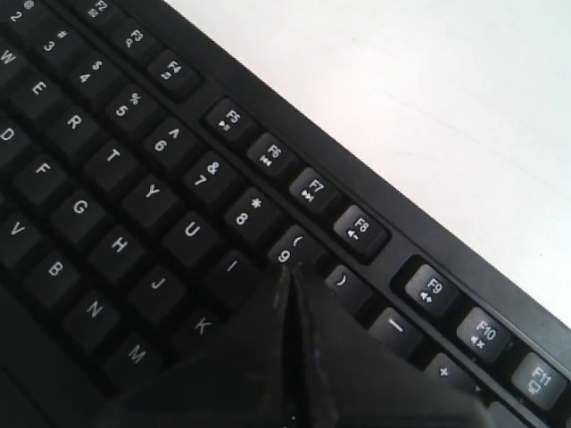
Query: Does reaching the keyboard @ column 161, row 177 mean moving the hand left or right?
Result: I'm going with left.
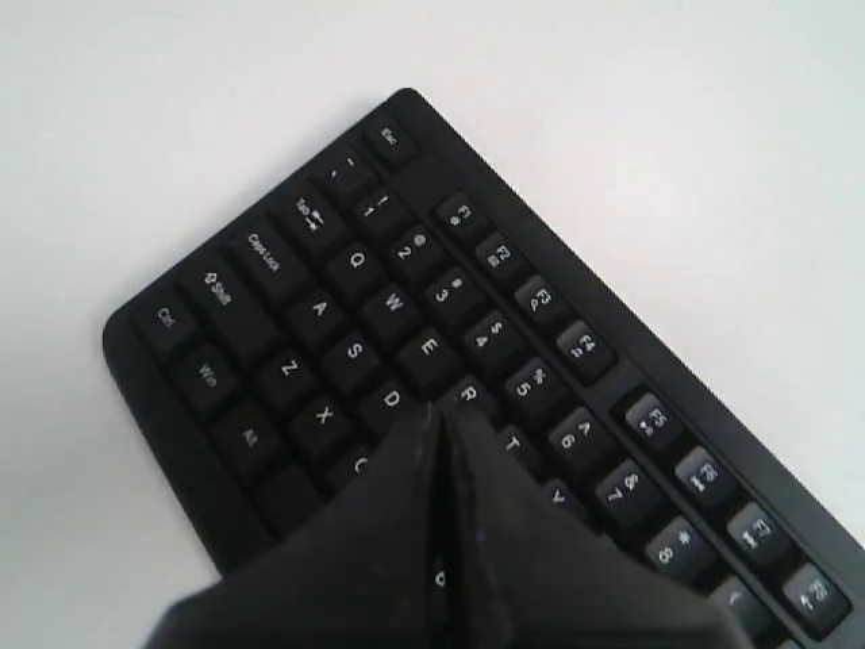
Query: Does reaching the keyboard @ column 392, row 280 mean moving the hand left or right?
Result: I'm going with left.
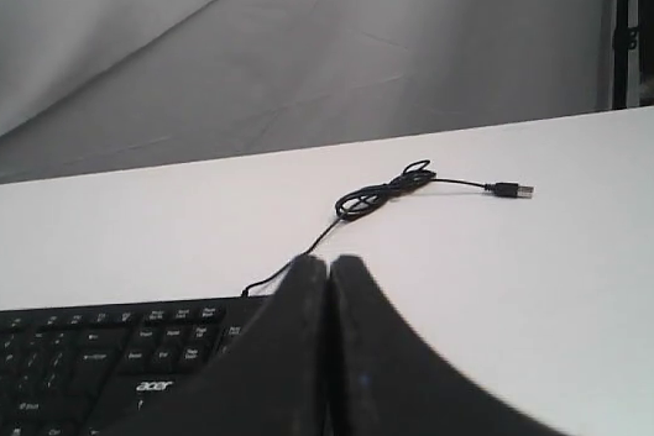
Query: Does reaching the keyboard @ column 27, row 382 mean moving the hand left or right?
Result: I'm going with left.
